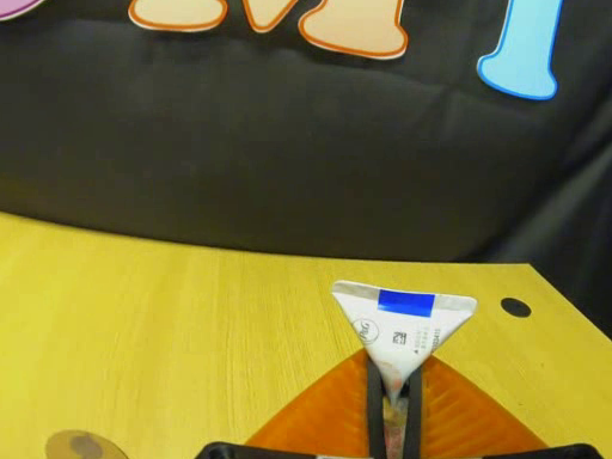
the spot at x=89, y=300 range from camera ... 15 inches.
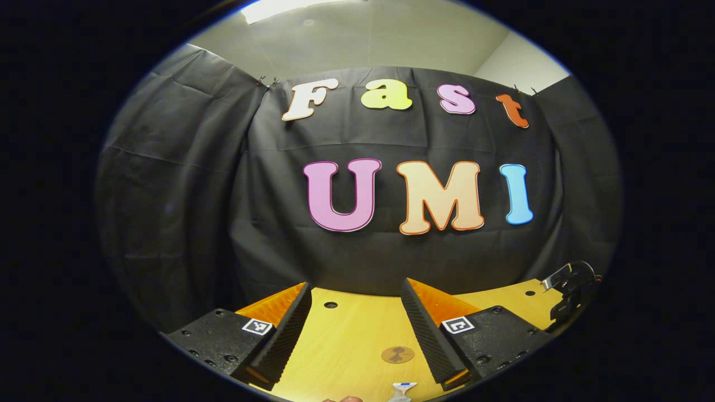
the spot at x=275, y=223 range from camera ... 28 inches.
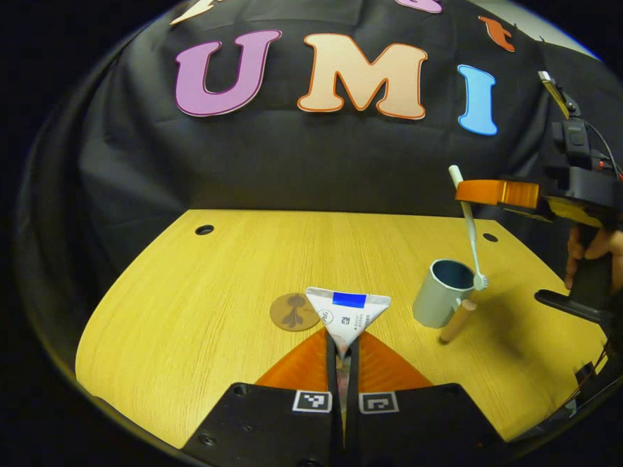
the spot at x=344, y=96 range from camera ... 19 inches.
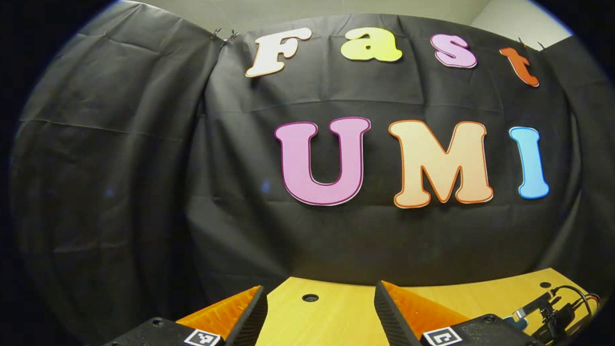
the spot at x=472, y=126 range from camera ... 21 inches.
